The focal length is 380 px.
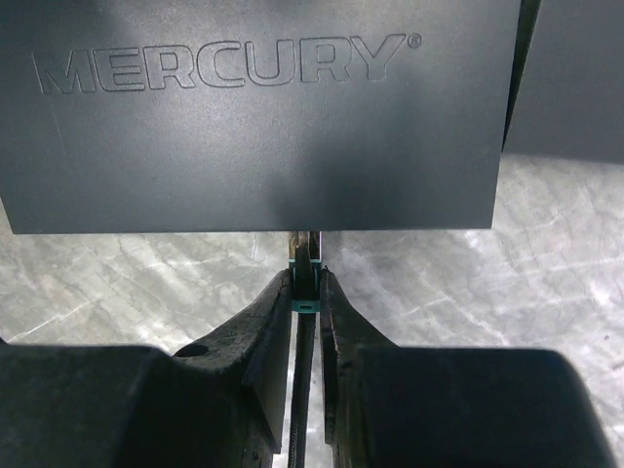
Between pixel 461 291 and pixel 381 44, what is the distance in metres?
0.100

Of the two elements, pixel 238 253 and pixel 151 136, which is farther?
pixel 238 253

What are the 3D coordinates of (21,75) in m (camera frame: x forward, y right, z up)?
(0.107, -0.084, 0.044)

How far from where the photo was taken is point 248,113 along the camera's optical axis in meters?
0.107

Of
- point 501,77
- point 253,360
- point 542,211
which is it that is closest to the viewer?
point 253,360

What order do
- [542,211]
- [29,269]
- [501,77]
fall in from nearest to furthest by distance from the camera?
[501,77] < [542,211] < [29,269]

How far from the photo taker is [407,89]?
0.333 ft

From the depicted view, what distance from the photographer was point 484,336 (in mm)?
161

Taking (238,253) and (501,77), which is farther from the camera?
(238,253)

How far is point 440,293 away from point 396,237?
0.031 meters

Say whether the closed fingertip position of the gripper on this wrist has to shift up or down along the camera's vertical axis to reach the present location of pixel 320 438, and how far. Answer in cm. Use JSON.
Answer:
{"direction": "down", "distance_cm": 8.3}

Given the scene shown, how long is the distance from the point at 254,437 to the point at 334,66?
0.292 ft

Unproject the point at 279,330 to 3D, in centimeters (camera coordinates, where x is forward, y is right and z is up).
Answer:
(10.4, -1.1, -2.7)

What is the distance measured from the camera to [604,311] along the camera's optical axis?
153 mm

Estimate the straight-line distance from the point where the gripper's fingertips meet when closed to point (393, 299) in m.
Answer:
0.038

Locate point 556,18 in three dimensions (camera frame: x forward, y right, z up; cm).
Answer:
(9.5, 5.9, 5.4)

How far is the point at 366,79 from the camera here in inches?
3.98

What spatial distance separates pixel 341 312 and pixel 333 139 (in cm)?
4.7

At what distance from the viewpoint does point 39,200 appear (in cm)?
11.9

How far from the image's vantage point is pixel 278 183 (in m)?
0.114

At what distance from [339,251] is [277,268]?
0.026 m

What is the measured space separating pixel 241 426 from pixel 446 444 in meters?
0.044

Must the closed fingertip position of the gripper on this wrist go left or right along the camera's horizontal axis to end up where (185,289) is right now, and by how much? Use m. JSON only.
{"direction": "left", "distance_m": 0.051}

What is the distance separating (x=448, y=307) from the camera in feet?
0.515

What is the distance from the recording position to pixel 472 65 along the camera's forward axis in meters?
0.098

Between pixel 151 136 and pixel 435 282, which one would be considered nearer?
pixel 151 136

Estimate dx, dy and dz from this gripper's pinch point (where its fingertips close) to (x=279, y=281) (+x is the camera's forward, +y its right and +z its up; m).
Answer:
(-0.021, -0.008, 0.002)
